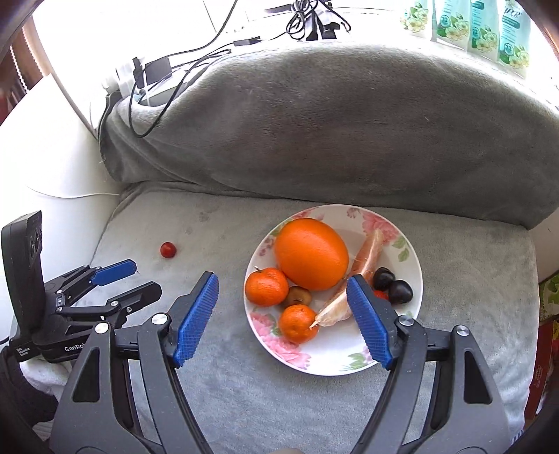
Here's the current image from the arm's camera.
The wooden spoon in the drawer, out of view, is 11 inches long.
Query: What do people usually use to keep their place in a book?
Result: A bookmark
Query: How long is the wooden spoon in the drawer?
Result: 11 inches
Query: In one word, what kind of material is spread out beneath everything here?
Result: Fabric
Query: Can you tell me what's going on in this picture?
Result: Robot grippers with blue tips reach over a grey cloth where a flower-patterned plate holds an assortment of fruit-like items.
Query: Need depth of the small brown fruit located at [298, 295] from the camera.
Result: Roughly 20 centimeters from the viewpoint.
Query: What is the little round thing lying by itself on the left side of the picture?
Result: A small red fruit or tomato
